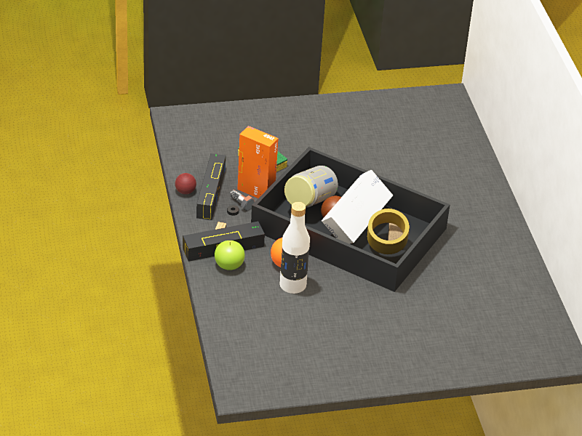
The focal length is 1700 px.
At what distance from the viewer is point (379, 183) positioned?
12.981ft

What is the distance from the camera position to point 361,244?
3.92 m

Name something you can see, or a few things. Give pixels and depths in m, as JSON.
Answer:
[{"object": "box", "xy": [257, 161], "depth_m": 3.963}]

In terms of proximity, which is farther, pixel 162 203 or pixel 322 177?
pixel 162 203

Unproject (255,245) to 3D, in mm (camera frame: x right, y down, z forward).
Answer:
(-81, 64, 3892)

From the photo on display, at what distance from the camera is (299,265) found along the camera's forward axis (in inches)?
147.16

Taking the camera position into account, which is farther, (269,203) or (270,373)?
(269,203)

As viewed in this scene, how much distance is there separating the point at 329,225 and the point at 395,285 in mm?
215

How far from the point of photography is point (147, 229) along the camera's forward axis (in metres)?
5.07

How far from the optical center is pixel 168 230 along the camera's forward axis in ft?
16.65

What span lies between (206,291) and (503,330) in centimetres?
66.3

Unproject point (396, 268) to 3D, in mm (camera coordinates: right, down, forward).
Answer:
(235, 112, 3765)

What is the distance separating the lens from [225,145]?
4.18m

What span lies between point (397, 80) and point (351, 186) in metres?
1.81

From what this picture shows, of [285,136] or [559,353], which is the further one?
[285,136]

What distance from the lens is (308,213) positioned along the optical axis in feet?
13.11

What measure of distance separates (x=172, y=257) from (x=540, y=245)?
140.8 centimetres

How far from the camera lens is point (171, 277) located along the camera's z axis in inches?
193.74
